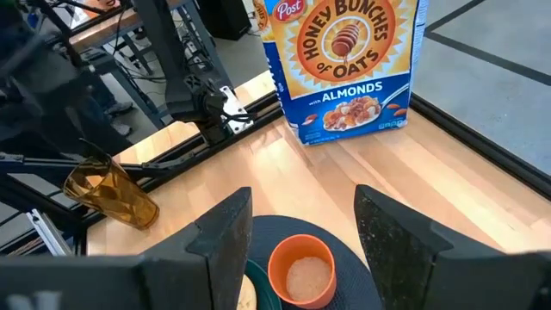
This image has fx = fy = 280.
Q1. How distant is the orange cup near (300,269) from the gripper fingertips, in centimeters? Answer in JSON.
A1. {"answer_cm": 33.7}

